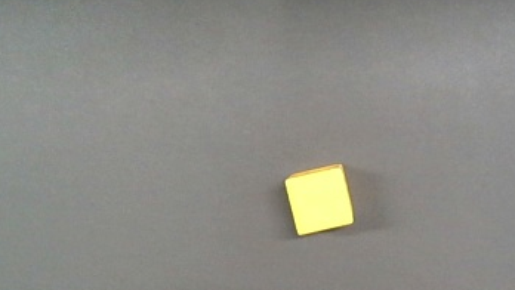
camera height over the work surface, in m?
0.540 m

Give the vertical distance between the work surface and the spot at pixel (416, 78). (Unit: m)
0.000 m

